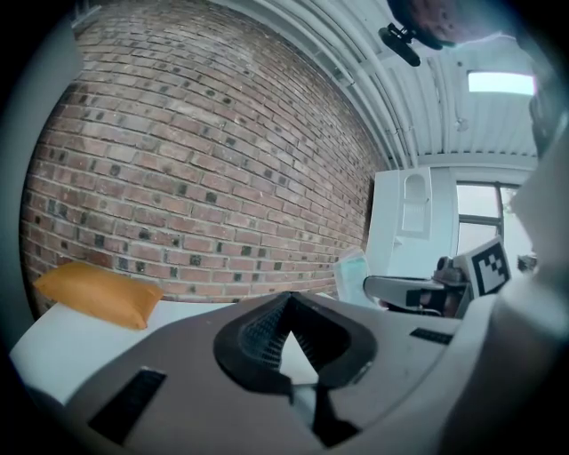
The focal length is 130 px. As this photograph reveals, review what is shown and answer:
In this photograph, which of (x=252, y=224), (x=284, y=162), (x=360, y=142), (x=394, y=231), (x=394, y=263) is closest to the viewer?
(x=252, y=224)

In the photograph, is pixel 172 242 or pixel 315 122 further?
pixel 315 122

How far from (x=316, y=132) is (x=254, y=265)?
85.9 cm

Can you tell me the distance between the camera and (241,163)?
49.9 centimetres

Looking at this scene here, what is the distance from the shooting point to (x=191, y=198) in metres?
0.406

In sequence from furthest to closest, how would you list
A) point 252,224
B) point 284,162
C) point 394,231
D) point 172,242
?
1. point 394,231
2. point 284,162
3. point 252,224
4. point 172,242

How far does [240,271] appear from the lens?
0.537m

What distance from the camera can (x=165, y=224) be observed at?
36.1 centimetres

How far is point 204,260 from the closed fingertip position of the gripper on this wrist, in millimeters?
466

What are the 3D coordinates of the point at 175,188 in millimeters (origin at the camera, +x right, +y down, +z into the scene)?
(-372, -128, 370)

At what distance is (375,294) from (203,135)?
652 millimetres

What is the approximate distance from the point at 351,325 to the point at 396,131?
6.742ft

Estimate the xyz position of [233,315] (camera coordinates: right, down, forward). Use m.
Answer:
(-0.030, 0.051, 0.067)

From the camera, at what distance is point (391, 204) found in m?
1.066

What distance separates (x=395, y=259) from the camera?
1.463 meters

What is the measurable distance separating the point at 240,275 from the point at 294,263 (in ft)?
0.989

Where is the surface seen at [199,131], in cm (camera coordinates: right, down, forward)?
(-31.9, -35.1, 38.4)

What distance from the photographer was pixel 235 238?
1.688ft

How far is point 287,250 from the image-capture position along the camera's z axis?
0.681 m

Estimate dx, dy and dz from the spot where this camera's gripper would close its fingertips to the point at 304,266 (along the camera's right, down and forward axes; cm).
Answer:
(10.1, 18.0, 65.7)

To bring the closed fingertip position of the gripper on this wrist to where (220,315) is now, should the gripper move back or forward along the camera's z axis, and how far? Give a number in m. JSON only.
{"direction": "back", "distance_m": 0.046}

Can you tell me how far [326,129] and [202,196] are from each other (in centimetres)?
90.3

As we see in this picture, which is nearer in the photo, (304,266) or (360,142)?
(304,266)

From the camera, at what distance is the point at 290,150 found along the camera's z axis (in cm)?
63.5

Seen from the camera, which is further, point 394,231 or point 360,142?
point 360,142

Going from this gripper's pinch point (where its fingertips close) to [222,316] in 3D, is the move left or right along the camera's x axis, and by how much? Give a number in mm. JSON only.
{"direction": "left", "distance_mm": 44}

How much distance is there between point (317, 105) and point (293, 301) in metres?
1.131
